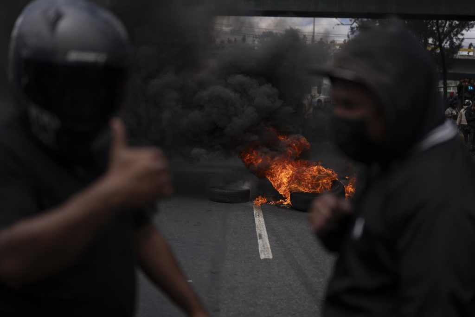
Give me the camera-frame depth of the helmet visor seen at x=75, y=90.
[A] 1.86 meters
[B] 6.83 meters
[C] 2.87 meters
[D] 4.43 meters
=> [A]
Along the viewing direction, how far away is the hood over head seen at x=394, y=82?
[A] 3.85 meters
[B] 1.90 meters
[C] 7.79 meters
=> [B]
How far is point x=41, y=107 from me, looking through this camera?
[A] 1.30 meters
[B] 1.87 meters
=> [B]
